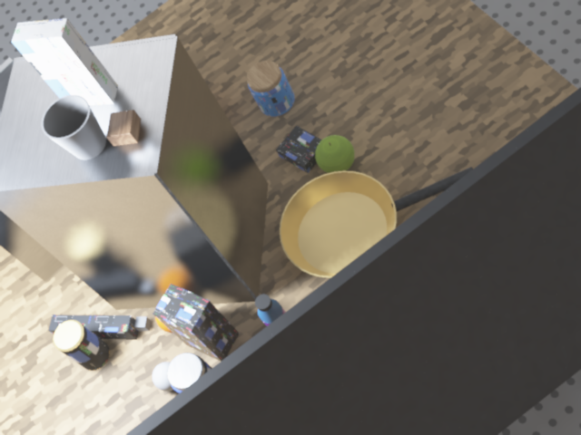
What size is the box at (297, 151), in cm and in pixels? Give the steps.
Actual size ≈ 7.8 cm
Edges: (291, 163), (309, 133)
Size in the image = sqrt((309 - 291)^2 + (163 - 133)^2) = 35 px
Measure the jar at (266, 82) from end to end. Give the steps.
Actual size ≈ 12.2 cm
Edges: (258, 64), (282, 113)
Size in the image = sqrt((282 - 258)^2 + (113 - 64)^2) = 55 px
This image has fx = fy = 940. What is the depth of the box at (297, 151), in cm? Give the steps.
Depth = focal length * actual size / size in the image = 940 * 7.8 / 35 = 209.5 cm
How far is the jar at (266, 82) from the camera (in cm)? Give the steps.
Depth = focal length * actual size / size in the image = 940 * 12.2 / 55 = 208.5 cm
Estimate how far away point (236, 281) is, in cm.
181.1
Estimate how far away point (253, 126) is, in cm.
210.6
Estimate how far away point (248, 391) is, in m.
1.417
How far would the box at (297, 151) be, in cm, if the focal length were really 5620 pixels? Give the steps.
Depth = focal length * actual size / size in the image = 5620 * 7.8 / 35 = 1252.5 cm
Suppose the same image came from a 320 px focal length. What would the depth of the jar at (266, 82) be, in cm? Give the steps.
Depth = focal length * actual size / size in the image = 320 * 12.2 / 55 = 71.0 cm
